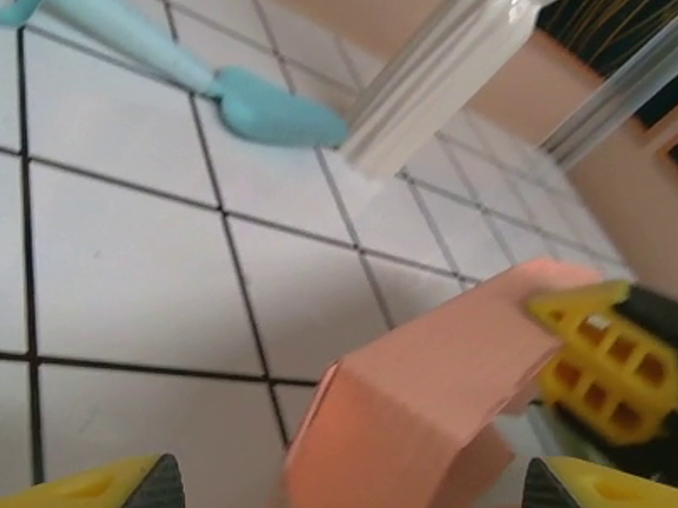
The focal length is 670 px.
**Question:** Tell me if the fingertips are on the left or right side of the white ribbed vase at <487, 17> as seen in the image.
**Answer:** Left.

**Question:** Determine whether a 60 cm forward translation of the gripper leaves the fingertips short of the point level with the white ribbed vase at <487, 17>.
**Answer:** No.

**Question:** To steer the gripper toward the white ribbed vase at <487, 17>, which vertical direction in the image is correct?
**Answer:** Up.

